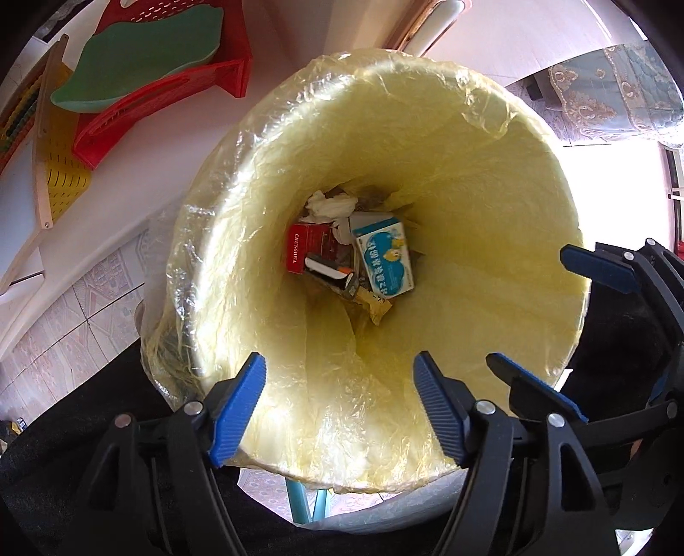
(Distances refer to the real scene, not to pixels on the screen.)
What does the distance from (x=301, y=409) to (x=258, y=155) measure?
154 mm

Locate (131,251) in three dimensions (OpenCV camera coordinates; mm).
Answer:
(-342, -61, 329)

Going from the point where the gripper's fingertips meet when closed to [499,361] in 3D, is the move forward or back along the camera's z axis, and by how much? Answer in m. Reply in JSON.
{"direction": "back", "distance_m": 0.031}

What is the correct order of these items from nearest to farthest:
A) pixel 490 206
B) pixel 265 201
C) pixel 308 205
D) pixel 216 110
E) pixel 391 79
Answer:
pixel 391 79 → pixel 265 201 → pixel 490 206 → pixel 216 110 → pixel 308 205

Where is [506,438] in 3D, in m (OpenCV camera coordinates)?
(0.047, 0.043, 0.054)

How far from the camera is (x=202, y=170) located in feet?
0.25

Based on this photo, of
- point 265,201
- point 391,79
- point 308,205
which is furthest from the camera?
point 308,205

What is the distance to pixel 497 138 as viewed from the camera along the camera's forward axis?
4.11 inches

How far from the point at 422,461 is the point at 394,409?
1.97 inches

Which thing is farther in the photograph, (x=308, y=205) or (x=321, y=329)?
(x=308, y=205)

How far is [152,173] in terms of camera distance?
0.22m

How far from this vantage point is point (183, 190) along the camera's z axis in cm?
23.7

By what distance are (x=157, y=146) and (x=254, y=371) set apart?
10.88 inches

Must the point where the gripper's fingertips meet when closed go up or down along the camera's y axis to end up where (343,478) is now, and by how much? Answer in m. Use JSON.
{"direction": "down", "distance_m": 0.086}

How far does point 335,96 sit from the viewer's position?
3.15 inches

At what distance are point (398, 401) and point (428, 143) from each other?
0.19m

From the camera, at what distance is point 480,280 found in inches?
9.18

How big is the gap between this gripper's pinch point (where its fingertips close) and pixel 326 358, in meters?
0.09

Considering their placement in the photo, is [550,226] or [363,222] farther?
[363,222]

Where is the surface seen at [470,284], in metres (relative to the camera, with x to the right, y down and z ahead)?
(0.137, -0.004, 0.250)

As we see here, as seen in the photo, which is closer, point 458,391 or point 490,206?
point 458,391

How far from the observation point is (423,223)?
0.29 meters

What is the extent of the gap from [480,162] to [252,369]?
0.576 ft

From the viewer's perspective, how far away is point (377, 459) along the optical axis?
5.99 inches

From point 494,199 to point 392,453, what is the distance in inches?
7.87

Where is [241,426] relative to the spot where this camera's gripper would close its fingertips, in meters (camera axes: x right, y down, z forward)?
(-0.035, 0.016, -0.049)

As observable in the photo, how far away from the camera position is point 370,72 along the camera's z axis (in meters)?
0.08
